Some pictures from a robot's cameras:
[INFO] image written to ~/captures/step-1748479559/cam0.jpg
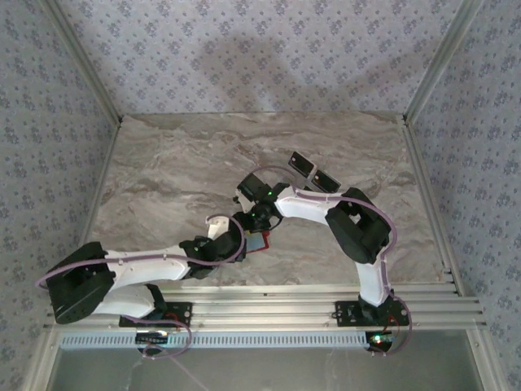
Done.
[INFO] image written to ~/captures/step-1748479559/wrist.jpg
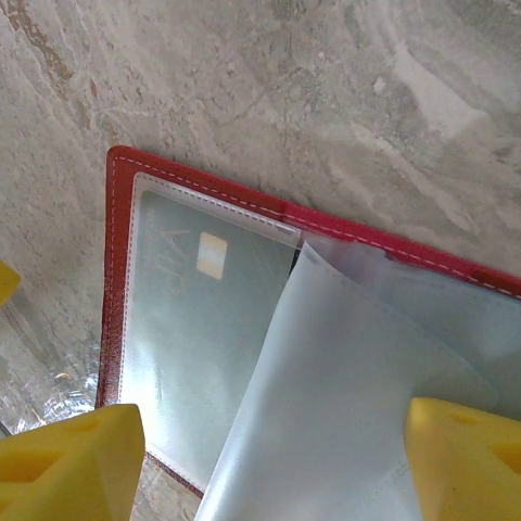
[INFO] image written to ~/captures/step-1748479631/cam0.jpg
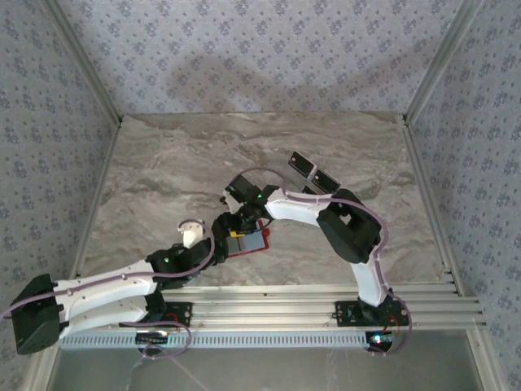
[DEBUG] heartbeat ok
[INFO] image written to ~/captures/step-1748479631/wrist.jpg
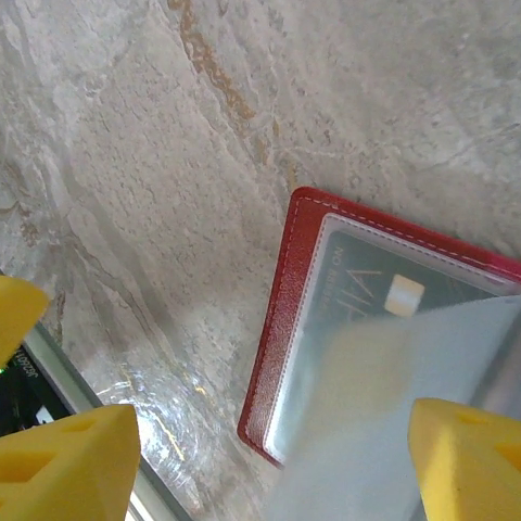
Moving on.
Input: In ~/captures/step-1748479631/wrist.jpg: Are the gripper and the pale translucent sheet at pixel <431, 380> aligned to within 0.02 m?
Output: No.
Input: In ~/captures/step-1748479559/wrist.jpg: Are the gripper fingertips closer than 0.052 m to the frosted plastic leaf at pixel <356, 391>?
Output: Yes.
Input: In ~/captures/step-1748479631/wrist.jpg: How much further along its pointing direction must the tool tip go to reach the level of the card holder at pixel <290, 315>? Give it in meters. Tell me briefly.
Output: 0.054 m or so.
